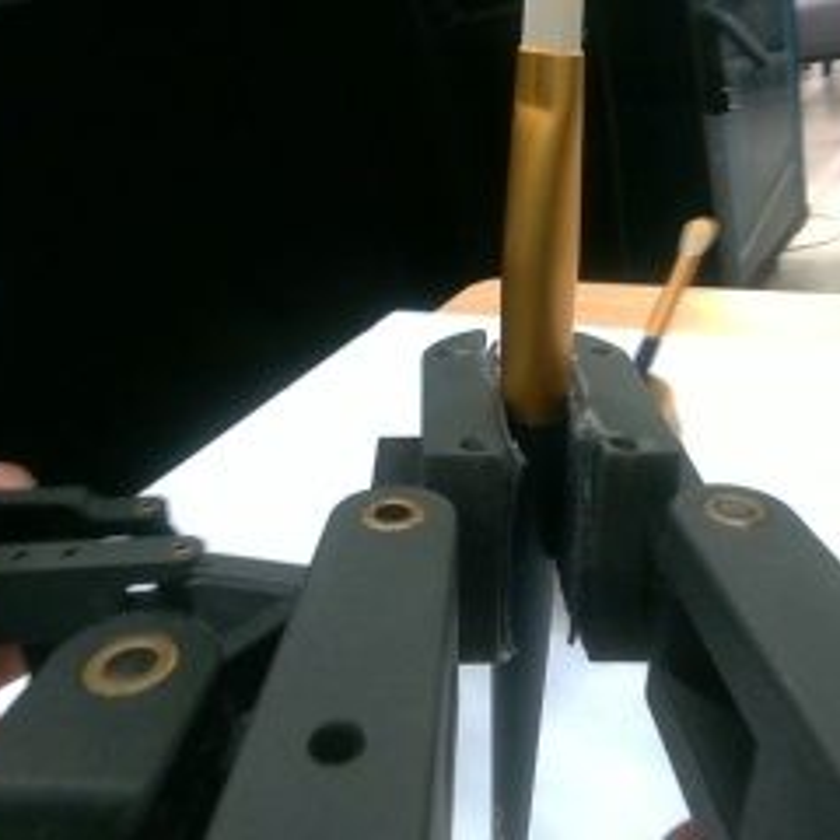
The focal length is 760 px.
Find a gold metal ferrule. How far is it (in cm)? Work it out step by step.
Pixel: (540, 250)
Edges: (531, 422), (554, 55)
Apparent size = sqrt((554 - 531)**2 + (422 - 55)**2) = 368 px
Actual size ~ 4.3 cm
Depth = focal length * actual size / apparent size = 760 * 4.3 / 368 = 8.9 cm
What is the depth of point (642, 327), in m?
0.529
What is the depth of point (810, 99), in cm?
325.9
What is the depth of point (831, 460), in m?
0.343
